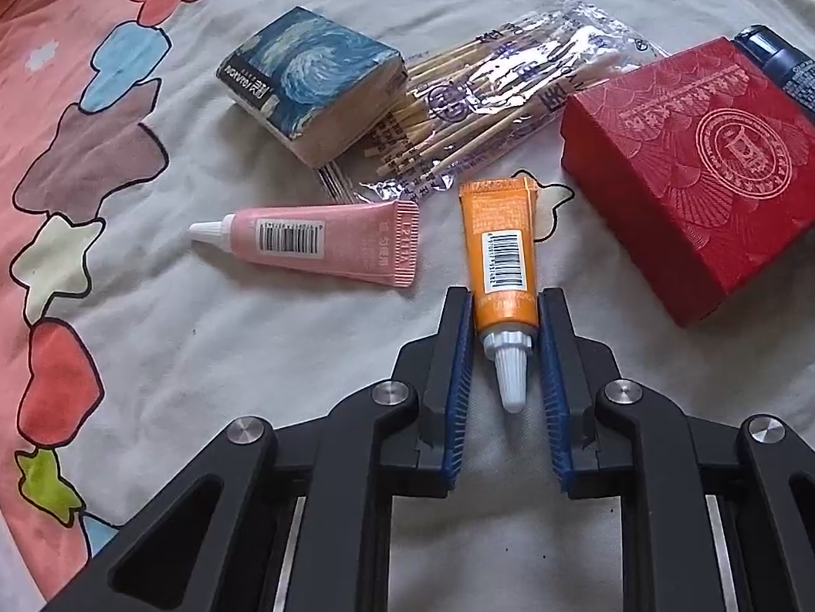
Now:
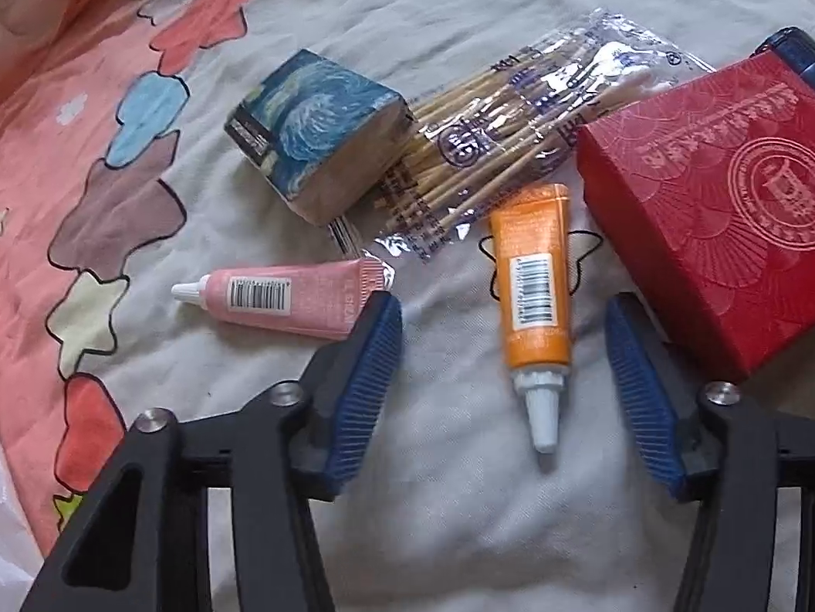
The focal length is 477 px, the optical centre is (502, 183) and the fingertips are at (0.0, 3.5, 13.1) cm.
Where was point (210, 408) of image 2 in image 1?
[194, 347]
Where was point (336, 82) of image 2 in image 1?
[335, 37]
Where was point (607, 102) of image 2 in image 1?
[581, 76]
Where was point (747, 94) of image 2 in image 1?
[707, 73]
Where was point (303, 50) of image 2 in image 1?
[298, 7]
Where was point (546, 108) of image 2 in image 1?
[528, 77]
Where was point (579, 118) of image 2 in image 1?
[558, 88]
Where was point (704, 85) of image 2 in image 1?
[670, 64]
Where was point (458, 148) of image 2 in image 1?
[448, 106]
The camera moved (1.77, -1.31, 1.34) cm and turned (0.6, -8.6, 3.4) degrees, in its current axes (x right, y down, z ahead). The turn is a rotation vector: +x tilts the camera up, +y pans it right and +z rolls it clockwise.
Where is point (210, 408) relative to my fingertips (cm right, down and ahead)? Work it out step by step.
Match in image 1: (194, 347)
Lens distortion: too large to triangulate
Depth by eye ≈ 11.3 cm
Right of the camera ≈ -8.9 cm
Down from the camera ≈ 6.8 cm
Offset = (right, down, depth) - fingertips = (-8.9, 6.8, 11.3) - (0.0, 3.5, 13.1) = (-8.9, 3.3, -1.8) cm
Between the fingers? no
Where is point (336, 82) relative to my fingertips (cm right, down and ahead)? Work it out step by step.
Match in image 1: (335, 37)
Lens distortion: significant, but it mostly cancels in the depth
Without the rotation = (335, 37) rotated by (-0.6, 8.6, -3.4) degrees = (405, 56)
Parallax in x = 405 - 336 = 69 px
Pixels from centre = 405 - 502 = -97 px
Depth = (focal length × move right - pixels from centre × move ahead) / parallax = (477 × 1.77 - (-97) × 1.34) / 69 = (844.29 - (-129.98)) / 69 = 974.27 / 69 = 14.1 cm
Right of the camera ≈ -5.2 cm
Down from the camera ≈ -3.2 cm
Offset = (right, down, depth) - fingertips = (-5.2, -3.2, 14.1) - (0.0, 3.5, 13.1) = (-5.2, -6.7, 1.0) cm
Between the fingers? no
